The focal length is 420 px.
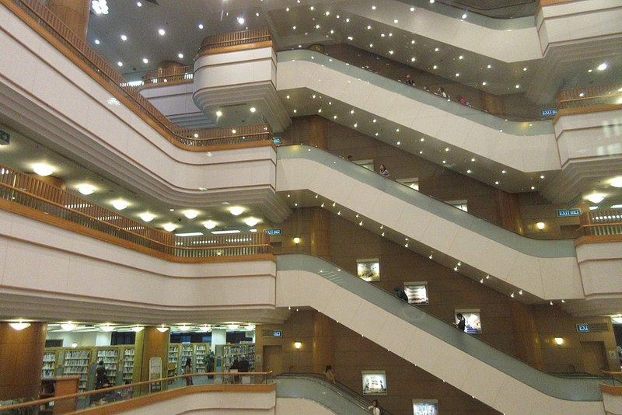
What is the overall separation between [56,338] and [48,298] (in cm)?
1156

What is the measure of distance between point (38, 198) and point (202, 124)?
11.0 m

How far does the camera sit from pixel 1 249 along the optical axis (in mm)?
7703

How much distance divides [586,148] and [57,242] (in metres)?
14.4

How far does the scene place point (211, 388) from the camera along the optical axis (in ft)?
42.2

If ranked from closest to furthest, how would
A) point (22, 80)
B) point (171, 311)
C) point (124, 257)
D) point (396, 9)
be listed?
1. point (22, 80)
2. point (124, 257)
3. point (171, 311)
4. point (396, 9)

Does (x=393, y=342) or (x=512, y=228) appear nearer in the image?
(x=393, y=342)

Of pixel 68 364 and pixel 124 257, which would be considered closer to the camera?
pixel 124 257

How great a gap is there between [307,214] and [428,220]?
5467mm

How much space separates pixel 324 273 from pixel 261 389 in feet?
13.2

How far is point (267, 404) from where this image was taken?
12531 mm

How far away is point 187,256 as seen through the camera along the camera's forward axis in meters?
14.5

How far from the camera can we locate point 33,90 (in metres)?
8.77

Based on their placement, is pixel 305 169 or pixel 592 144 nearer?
pixel 592 144

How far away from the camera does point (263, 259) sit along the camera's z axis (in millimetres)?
13930

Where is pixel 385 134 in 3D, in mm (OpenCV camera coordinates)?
(2952, -2890, 16500)

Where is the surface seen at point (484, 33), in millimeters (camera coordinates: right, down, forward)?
(6231, -6231, 14883)

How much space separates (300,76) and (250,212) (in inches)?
223

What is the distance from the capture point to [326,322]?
15.7 meters

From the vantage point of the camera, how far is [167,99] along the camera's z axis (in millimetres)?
18969

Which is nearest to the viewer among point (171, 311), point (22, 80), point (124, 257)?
point (22, 80)

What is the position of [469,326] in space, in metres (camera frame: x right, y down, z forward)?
(5.76, 4.32, 15.11)

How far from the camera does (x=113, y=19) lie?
703 inches
